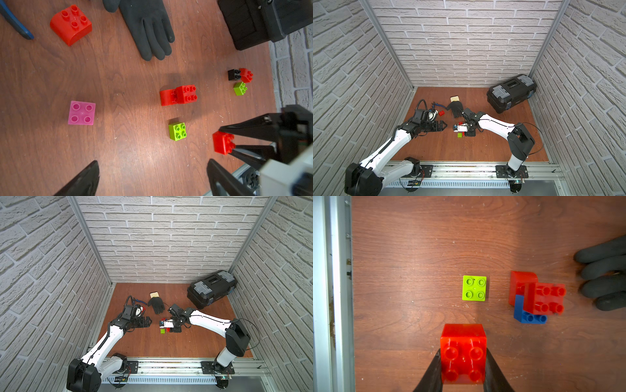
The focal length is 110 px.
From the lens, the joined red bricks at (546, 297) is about 116 millimeters away.
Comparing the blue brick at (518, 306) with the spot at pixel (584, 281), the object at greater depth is the spot at pixel (584, 281).
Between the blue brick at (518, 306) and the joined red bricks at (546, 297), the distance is 33 millimeters.
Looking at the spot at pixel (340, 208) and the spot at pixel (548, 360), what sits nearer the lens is the spot at pixel (340, 208).
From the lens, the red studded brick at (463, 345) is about 75 millimeters away.
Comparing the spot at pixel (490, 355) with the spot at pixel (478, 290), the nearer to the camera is the spot at pixel (490, 355).
